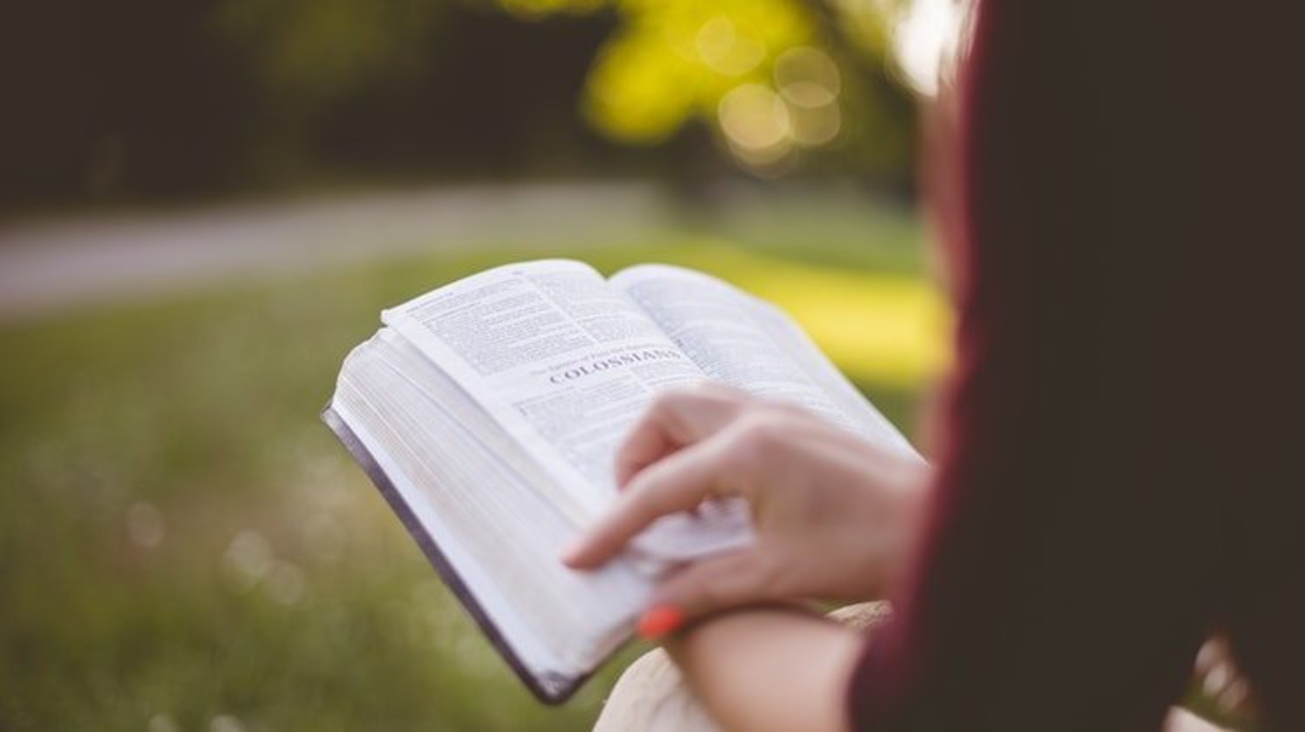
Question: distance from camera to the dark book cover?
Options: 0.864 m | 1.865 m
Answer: 0.864 m

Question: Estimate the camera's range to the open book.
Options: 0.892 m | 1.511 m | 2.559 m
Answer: 0.892 m

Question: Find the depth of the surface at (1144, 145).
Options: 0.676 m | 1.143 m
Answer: 0.676 m

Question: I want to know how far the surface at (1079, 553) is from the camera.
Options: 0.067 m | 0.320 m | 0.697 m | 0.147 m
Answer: 0.697 m

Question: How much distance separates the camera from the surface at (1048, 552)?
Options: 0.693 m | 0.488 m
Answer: 0.693 m

